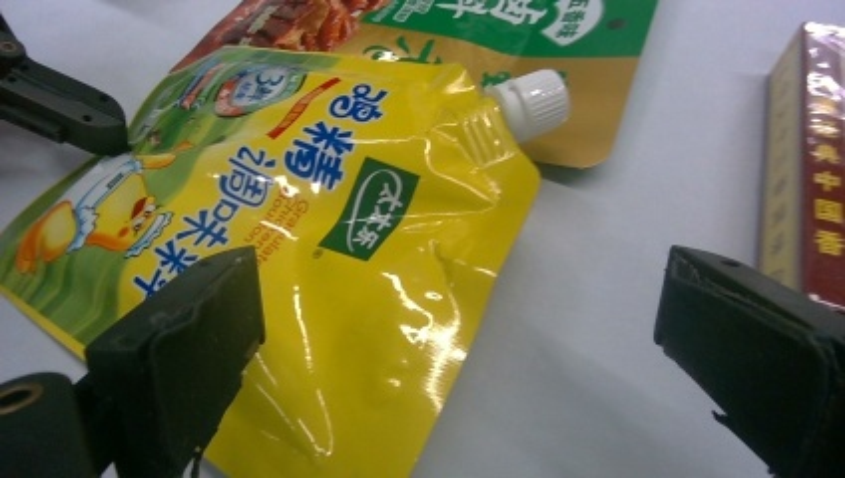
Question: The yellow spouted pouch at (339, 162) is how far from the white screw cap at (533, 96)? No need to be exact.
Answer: 7 cm.

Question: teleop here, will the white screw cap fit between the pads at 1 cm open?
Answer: No.

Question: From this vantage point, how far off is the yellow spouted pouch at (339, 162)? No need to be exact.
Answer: 14 cm.

